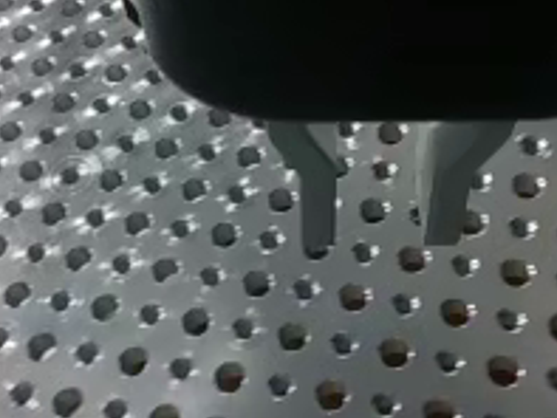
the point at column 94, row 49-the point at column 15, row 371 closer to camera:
point at column 15, row 371
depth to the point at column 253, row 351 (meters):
0.24
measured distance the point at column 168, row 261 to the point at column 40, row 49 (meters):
0.11
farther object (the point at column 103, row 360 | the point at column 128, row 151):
point at column 128, row 151
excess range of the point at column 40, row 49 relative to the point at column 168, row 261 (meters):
0.05
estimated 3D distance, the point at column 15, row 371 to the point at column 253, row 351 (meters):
0.07
